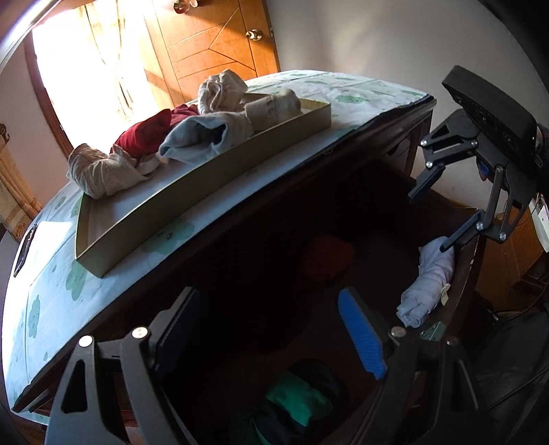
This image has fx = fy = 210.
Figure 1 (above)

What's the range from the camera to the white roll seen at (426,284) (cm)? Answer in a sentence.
The z-distance from the camera to the white roll seen at (426,284) is 17.7 cm.
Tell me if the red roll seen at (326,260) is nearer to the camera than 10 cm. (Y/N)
N
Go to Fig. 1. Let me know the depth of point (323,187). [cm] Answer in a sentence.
Point (323,187) lies at roughly 19.8 cm from the camera.
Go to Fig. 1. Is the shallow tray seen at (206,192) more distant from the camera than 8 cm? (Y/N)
Y
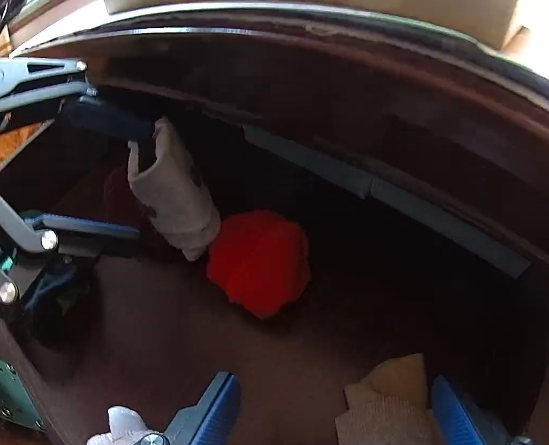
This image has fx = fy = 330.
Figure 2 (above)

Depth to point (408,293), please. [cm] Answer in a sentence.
Seen from the camera, point (408,293) lies at a depth of 24.6 cm.
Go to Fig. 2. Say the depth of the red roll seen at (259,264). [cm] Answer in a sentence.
The red roll seen at (259,264) appears at a camera distance of 23.5 cm.
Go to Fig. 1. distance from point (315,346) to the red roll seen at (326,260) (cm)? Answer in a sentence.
Taking depth into account, point (315,346) and the red roll seen at (326,260) are 10.4 cm apart.
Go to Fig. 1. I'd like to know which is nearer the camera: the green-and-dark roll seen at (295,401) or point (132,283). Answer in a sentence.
Of the green-and-dark roll seen at (295,401) and point (132,283), the one in front from the camera's view is point (132,283).
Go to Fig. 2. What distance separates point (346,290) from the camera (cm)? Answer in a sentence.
Measured from the camera, point (346,290) is 25.6 cm away.
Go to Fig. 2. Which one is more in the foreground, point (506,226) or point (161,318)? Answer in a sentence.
Looking at point (506,226) and point (161,318), the camera sits closer to point (506,226).
